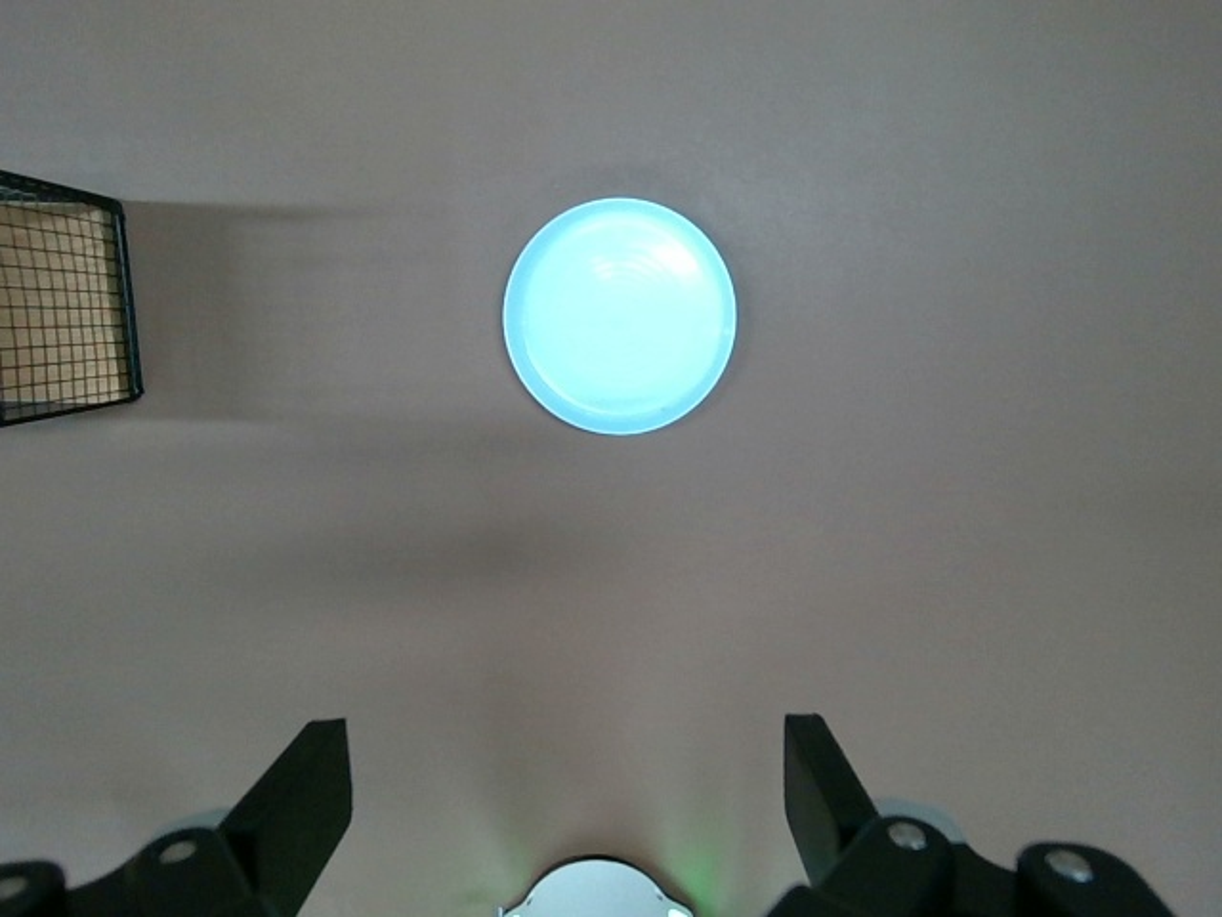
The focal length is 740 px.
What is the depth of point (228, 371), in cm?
60.5
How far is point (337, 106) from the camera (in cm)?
56.5
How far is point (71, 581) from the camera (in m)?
0.640
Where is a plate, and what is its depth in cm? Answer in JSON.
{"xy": [621, 314], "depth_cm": 59.7}
